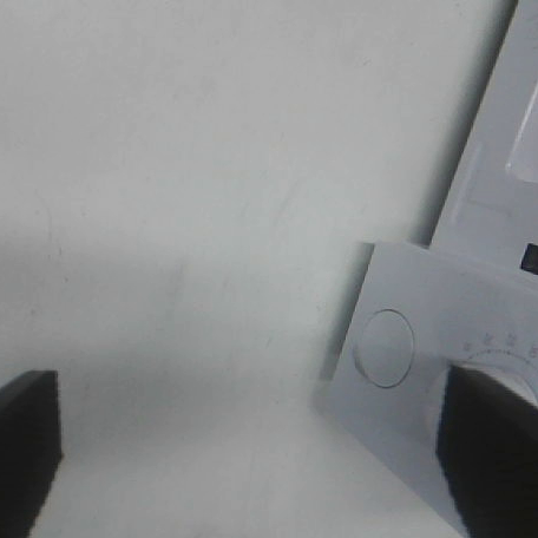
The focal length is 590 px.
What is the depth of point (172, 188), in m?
0.255
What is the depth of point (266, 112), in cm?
26.5
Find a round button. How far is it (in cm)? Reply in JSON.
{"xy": [386, 347], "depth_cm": 27.8}
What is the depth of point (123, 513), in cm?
28.9
